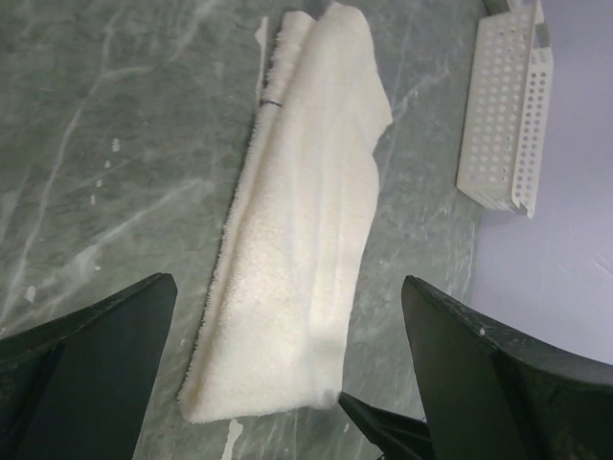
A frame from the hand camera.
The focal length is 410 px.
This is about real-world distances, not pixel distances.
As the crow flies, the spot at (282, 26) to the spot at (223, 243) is 0.160 metres.
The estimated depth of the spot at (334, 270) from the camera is 0.353 metres.
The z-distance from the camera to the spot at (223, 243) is 0.276 metres.
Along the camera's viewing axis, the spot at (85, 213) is 0.204 metres out.
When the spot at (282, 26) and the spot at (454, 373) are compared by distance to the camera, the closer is the spot at (454, 373).
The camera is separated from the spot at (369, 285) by 0.446 metres.
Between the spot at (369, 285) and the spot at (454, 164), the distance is 0.282 metres.
